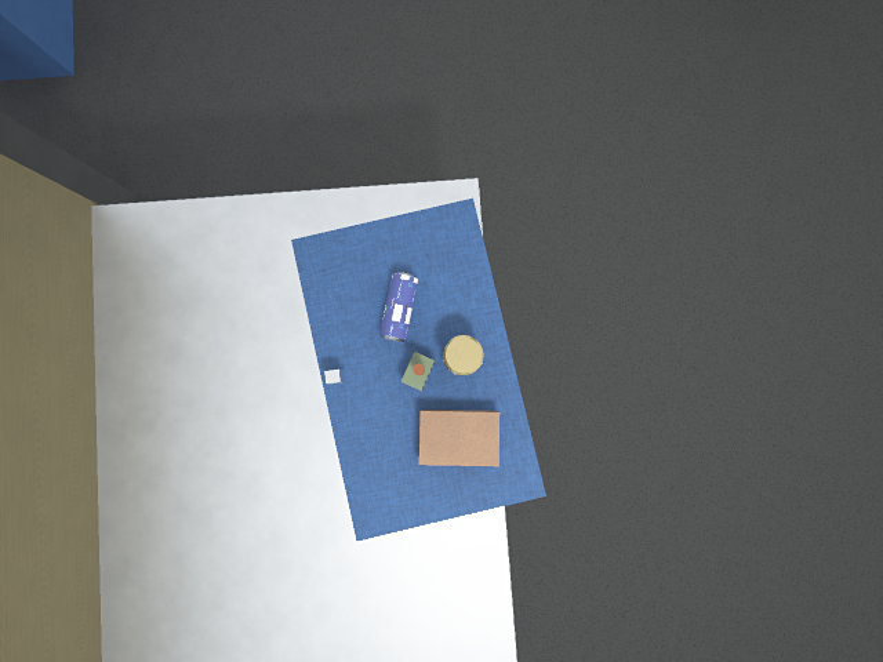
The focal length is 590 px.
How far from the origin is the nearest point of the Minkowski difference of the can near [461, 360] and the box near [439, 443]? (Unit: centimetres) 6.9 cm.
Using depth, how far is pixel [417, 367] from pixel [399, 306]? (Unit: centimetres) 13.8 cm.
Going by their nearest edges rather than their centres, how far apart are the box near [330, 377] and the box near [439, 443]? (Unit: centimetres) 16.2 cm.
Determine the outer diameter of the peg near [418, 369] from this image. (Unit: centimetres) 2.1 cm.
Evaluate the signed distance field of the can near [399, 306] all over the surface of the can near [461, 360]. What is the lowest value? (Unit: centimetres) 8.0 cm.
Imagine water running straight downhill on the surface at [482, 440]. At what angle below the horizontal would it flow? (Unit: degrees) 0°.
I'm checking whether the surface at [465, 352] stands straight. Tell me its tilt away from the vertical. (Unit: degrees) 90°.
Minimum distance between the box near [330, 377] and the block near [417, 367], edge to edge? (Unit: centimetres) 11.4 cm.
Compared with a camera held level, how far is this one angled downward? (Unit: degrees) 85°.
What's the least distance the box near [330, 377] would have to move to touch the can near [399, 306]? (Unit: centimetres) 9.9 cm.
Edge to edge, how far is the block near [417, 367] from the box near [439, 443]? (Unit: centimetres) 3.8 cm.
